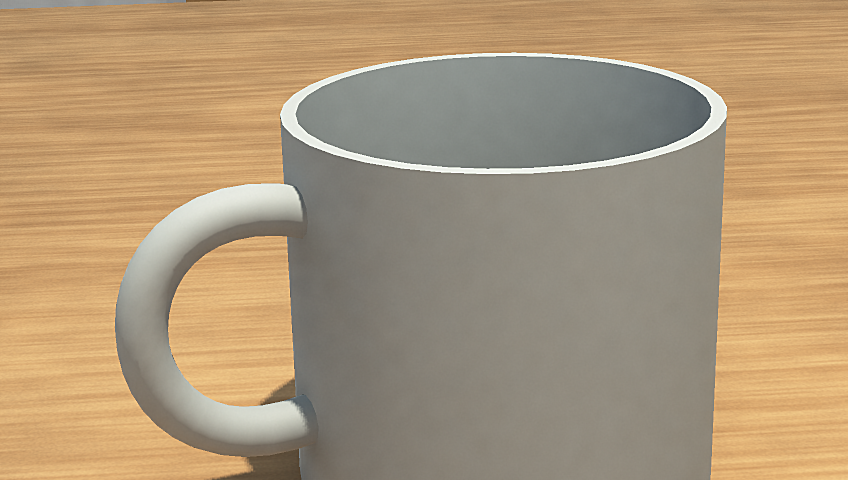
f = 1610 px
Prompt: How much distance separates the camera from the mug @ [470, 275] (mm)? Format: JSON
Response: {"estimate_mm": 283}

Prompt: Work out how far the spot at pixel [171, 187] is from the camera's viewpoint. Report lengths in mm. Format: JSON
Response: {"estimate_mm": 523}

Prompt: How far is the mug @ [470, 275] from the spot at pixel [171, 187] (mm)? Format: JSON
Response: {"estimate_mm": 258}

